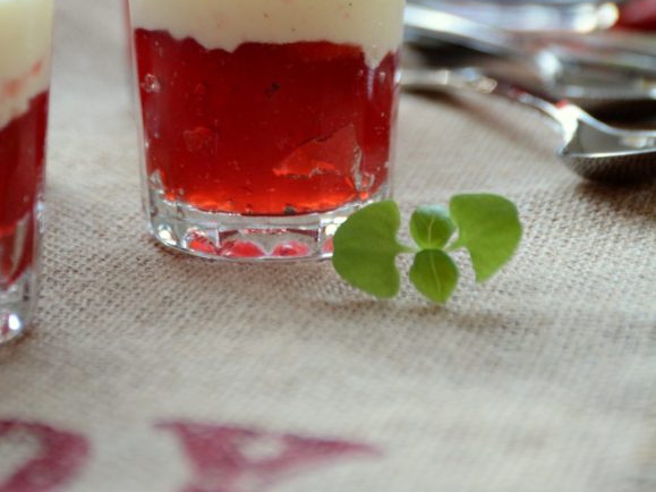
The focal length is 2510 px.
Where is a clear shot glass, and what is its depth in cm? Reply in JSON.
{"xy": [264, 43], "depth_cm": 39.9}
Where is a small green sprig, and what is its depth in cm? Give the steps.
Position in the image: (428, 247)
Opposite edges: (333, 259), (519, 229)
Size in the image = sqrt((519 - 333)^2 + (259 - 229)^2) = 188 px
Real size ≈ 2.9 cm
Distance from the camera = focal length * real size / size in the image = 2510 * 2.9 / 188 = 38.7 cm
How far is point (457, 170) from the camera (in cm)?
45.0
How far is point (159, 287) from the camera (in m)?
0.392
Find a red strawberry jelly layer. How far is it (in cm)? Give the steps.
Position in the image: (263, 124)
Opposite edges: (142, 110), (388, 136)
Size in the image = sqrt((388 - 142)^2 + (136 - 110)^2) = 247 px
Real size ≈ 4.0 cm
Distance from the camera = focal length * real size / size in the image = 2510 * 4.0 / 247 = 40.6 cm
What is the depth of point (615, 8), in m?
0.551
